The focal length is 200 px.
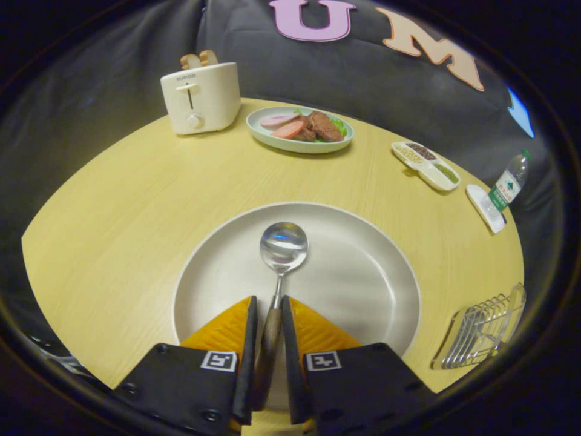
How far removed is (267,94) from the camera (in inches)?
23.79

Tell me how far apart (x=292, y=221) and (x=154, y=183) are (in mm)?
227

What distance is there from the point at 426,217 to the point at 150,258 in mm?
379

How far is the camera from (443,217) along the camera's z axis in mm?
262

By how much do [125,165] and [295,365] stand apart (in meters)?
0.446

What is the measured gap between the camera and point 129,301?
0.136 meters

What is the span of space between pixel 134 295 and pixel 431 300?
33.2 centimetres

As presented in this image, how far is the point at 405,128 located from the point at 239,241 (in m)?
0.640

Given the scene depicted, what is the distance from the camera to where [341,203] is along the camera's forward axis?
0.256m

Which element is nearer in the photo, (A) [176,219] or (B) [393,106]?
(A) [176,219]

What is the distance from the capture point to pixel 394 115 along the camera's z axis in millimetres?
484

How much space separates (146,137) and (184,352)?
523mm

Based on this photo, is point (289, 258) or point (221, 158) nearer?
point (289, 258)

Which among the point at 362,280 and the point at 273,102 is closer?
the point at 362,280

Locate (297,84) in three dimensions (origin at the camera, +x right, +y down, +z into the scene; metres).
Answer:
(0.036, -0.524, 0.531)

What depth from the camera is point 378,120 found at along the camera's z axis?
52.7 cm

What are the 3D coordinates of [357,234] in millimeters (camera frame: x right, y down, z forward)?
(69, 18, 194)

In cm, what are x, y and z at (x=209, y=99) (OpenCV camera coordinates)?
(-14.3, -25.5, 28.0)

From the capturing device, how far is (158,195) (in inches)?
9.27

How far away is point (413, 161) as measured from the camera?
13.17 inches

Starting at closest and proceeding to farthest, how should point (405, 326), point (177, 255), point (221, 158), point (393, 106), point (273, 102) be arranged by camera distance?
point (405, 326) < point (177, 255) < point (221, 158) < point (393, 106) < point (273, 102)

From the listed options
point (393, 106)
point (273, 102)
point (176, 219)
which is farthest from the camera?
point (273, 102)

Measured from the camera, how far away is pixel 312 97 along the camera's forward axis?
21.94 inches
